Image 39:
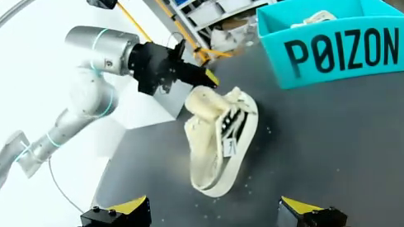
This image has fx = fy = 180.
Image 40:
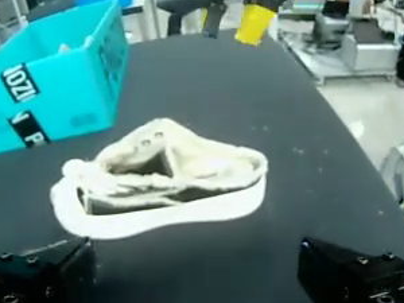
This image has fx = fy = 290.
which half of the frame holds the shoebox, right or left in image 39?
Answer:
Right.
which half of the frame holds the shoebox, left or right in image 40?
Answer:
Left.
